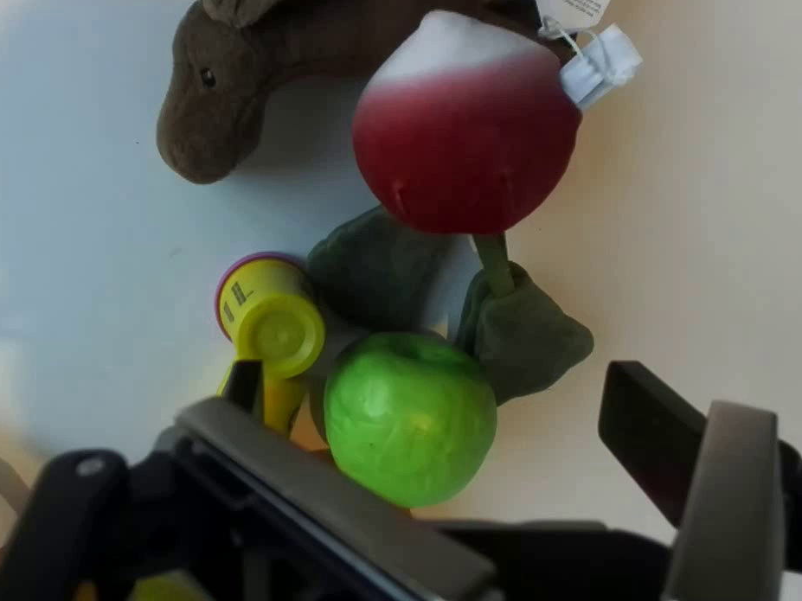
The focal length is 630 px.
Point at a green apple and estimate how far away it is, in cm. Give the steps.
Pixel: (409, 419)
Opposite edges: (335, 366), (482, 464)
Span in the image = √((482 − 335)² + (464 − 366)²) = 177 px
Actual span ≈ 7.3 cm
Distance from the camera = focal length × actual span / span in the image = 630 × 7.3 / 177 = 26.0 cm
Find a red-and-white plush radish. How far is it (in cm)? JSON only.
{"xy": [465, 143], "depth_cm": 23.5}
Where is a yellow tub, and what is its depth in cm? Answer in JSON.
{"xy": [261, 299], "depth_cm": 25.8}
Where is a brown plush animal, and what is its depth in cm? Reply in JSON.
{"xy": [214, 108], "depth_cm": 24.0}
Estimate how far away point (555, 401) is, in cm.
36.0
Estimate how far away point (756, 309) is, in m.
0.366
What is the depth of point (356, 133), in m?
0.258
